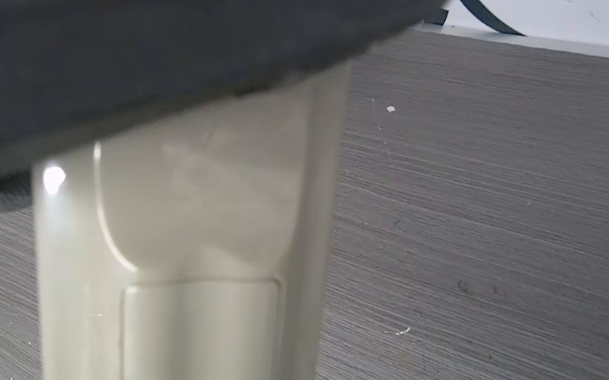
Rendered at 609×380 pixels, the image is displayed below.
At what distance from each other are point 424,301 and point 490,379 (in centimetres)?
6.4

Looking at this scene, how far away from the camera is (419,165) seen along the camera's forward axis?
1.394 ft

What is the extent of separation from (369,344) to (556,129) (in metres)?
0.257

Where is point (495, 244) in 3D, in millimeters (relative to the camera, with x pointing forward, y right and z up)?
(390, 149, -45)

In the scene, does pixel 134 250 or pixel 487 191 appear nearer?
pixel 134 250

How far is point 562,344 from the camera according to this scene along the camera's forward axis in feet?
1.162

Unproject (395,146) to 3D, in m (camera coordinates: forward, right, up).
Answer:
(0.434, 0.080, 0.038)

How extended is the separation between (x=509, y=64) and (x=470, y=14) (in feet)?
0.254

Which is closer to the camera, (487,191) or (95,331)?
(95,331)

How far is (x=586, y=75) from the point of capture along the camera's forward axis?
1.565 ft

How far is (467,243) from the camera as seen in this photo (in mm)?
389

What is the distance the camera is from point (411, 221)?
15.59 inches

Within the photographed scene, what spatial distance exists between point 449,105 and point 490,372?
23.7cm

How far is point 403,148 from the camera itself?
1.421 ft

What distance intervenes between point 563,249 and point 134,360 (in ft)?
1.328

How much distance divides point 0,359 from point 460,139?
1.595 ft

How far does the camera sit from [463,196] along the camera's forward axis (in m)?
0.410

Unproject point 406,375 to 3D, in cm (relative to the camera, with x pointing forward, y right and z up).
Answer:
(33.2, 7.3, -13.5)

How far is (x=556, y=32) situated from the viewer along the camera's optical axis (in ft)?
1.715

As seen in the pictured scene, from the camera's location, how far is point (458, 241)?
389 millimetres
